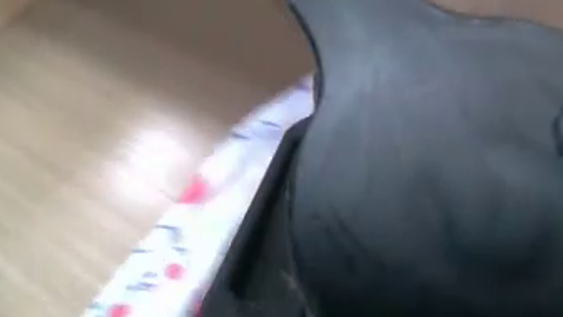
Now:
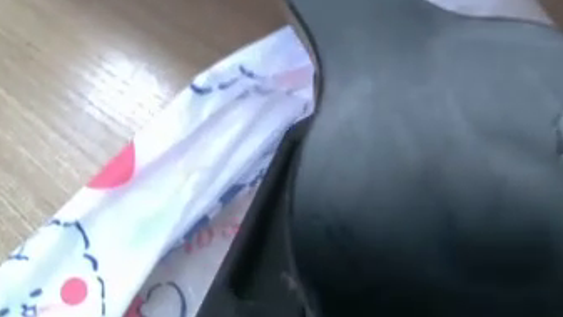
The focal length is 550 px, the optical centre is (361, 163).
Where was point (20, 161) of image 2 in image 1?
[118, 202]
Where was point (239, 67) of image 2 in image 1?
[267, 121]
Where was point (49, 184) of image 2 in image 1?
[142, 219]
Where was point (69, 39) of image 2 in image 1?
[137, 114]
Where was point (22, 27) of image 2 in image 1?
[102, 109]
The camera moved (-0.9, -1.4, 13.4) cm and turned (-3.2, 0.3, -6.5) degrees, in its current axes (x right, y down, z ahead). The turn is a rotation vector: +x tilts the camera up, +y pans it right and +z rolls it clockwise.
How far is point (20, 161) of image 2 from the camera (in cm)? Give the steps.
Same point in image 1: (118, 202)
Lens distortion: small
Without the rotation = (118, 202) rotated by (3.2, -0.3, 6.5) degrees = (114, 143)
Shift in x = 114 - 20 = 94 px
Pixels from centre = 114 - 361 = -247 px
Depth = (focal length × move right - pixels from centre × move ahead) / shift = (550 × (-0.9) - (-247) × 13.4) / 94 = (-495 - (-3309.8)) / 94 = 2814.8 / 94 = 29.9 cm
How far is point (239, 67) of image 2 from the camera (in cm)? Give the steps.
Same point in image 1: (267, 121)
Lens distortion: small
Without the rotation = (267, 121) rotated by (3.2, -0.3, 6.5) degrees = (271, 79)
Shift in x = 271 - 239 = 32 px
Pixels from centre = 271 - 361 = -90 px
Depth = (focal length × move right - pixels from centre × move ahead) / shift = (550 × (-0.9) - (-90) × 13.4) / 32 = (-495 - (-1206)) / 32 = 711 / 32 = 22.2 cm
